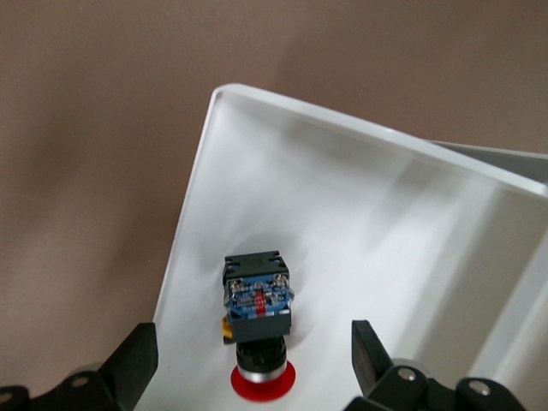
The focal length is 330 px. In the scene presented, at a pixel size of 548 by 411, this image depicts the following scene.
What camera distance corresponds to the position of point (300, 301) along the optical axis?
0.229m

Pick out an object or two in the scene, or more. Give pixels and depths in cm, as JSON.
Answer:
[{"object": "red button", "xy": [260, 312], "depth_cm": 18.0}]

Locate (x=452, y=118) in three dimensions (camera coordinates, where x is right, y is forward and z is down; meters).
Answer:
(0.191, 0.356, -0.095)

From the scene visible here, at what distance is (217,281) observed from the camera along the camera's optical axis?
0.727 feet

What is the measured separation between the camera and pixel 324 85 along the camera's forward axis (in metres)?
0.321

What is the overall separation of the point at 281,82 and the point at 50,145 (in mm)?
216

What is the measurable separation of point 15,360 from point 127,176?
0.237 m

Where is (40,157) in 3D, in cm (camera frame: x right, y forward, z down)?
(-21.1, 29.4, -4.4)

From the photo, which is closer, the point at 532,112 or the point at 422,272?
the point at 422,272

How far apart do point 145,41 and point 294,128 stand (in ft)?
0.606

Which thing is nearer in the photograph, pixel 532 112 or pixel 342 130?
pixel 342 130

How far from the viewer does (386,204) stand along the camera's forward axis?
0.204 m

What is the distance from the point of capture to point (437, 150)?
5.42 inches

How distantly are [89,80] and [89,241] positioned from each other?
0.494ft

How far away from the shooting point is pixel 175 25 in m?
0.282

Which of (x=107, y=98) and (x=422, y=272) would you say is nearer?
(x=422, y=272)

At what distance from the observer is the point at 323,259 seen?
0.220m

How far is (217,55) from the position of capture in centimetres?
29.5
